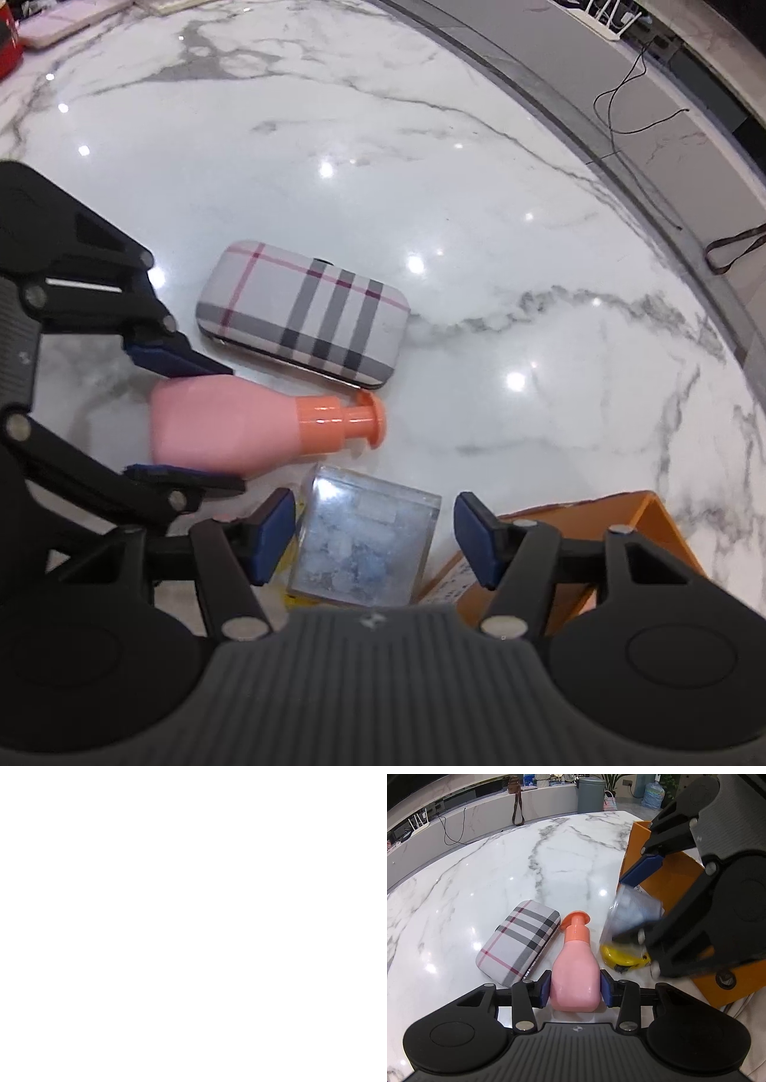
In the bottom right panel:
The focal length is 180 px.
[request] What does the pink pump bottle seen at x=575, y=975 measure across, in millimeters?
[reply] 35 mm
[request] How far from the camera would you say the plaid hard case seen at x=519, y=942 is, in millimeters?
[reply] 176 mm
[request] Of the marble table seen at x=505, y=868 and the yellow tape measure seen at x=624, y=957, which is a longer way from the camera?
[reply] the marble table
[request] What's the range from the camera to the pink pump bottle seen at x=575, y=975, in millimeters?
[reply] 131 mm
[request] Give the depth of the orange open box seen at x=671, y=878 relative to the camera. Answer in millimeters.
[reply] 149 mm
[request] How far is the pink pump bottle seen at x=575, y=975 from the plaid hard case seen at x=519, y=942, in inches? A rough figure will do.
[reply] 3 in
